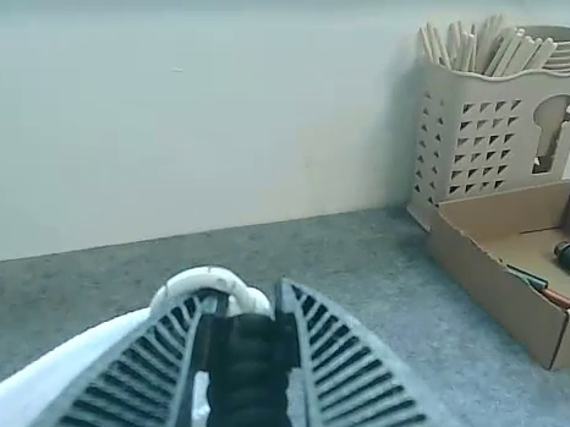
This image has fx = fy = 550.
> What depth would a depth sensor at the camera report for the surface at x=193, y=14?
A) 53.4 centimeters B) 98.1 centimeters C) 29.1 centimeters
A) 53.4 centimeters
> What depth would a depth sensor at the camera report for the surface at x=250, y=16?
A) 31.9 centimeters B) 164.4 centimeters C) 55.1 centimeters D) 95.2 centimeters
C) 55.1 centimeters
> What depth would a depth sensor at the camera report for the surface at x=538, y=10?
A) 122.0 centimeters B) 64.6 centimeters
B) 64.6 centimeters
> What depth would a depth sensor at the camera report for the surface at x=497, y=51?
A) 63.6 centimeters B) 41.6 centimeters C) 148.1 centimeters D) 97.0 centimeters
A) 63.6 centimeters
> What depth would a depth sensor at the camera report for the surface at x=133, y=55?
A) 53.5 centimeters B) 5.6 centimeters C) 11.8 centimeters D) 25.2 centimeters
A) 53.5 centimeters
> What depth would a depth sensor at the camera report for the surface at x=124, y=88?
A) 17.7 centimeters B) 54.7 centimeters C) 96.3 centimeters D) 31.1 centimeters
B) 54.7 centimeters
> what's the real distance the surface at x=53, y=104 to the surface at x=124, y=88
A) 4.6 centimeters B) 6.8 centimeters
B) 6.8 centimeters
